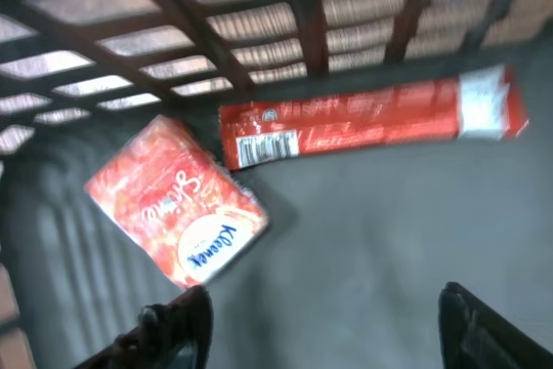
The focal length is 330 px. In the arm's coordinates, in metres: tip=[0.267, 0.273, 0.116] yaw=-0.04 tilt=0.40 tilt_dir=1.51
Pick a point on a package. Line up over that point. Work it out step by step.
Package: pixel (161, 189)
Spot straight below the gripper: (324, 236)
Gap right in the picture ≈ -0.076 m
Gap up in the picture ≈ 0.027 m
Picture right, in the arm's axes = (cos(yaw), sin(yaw)) = (cos(-0.04), sin(-0.04)) = (0.999, -0.040)
Picture up, in the arm's axes = (-sin(yaw), cos(yaw)) = (0.040, 0.999)
Move = gap right × picture right + gap up × picture up = -0.076 × (0.999, -0.040) + 0.027 × (0.040, 0.999) = (-0.075, 0.030) m
Goal = tip + move = (0.267, 0.273) + (-0.075, 0.030) = (0.192, 0.303) m
Distance to move = √((-0.075)² + 0.030²) = 0.081 m
Already lined up (within 0.02 m)? 0.081 ≥ 0.02, so no
